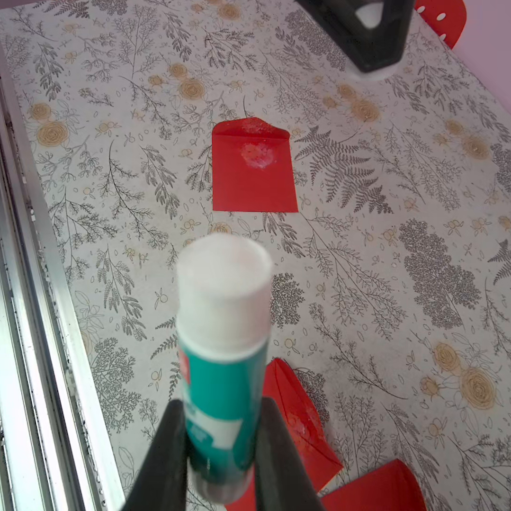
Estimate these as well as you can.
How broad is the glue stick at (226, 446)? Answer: Approximately 0.018 metres.
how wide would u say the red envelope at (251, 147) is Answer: Approximately 0.104 metres.
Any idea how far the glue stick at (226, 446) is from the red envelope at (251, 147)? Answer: Approximately 0.376 metres.
